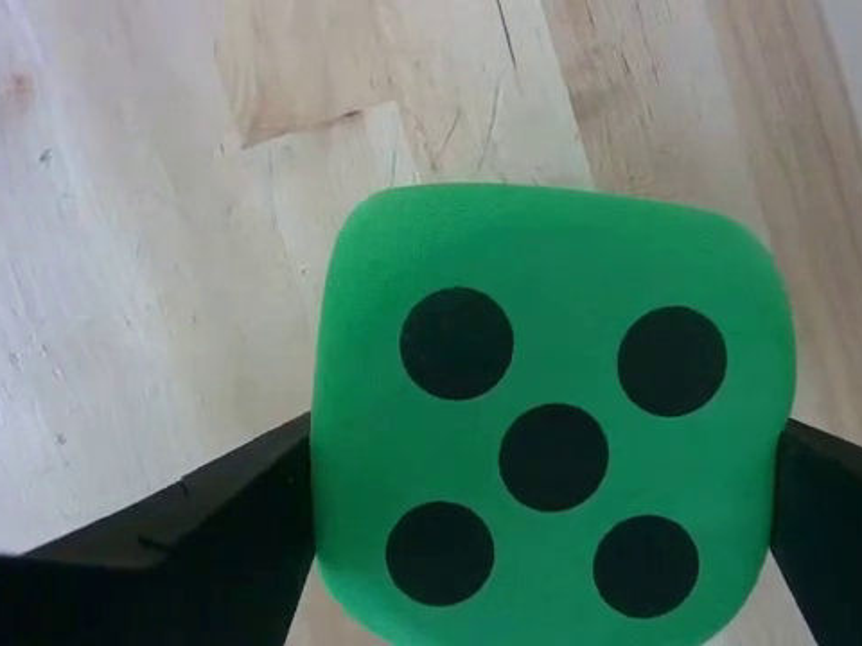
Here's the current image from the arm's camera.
<question>In the eye-in-hand camera, how far vertically is the bright green soft foam die at (557, 368) from the gripper's approach line? Use a full sentence.</question>
<answer>To bring the jaws onto the bright green soft foam die at (557, 368) vertically in the wrist view, the gripper should travel 20 millimeters up.</answer>
